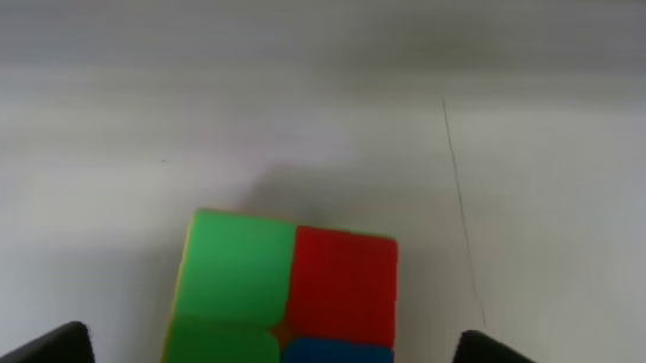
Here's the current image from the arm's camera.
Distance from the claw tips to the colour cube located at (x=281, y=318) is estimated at 0.004 meters.
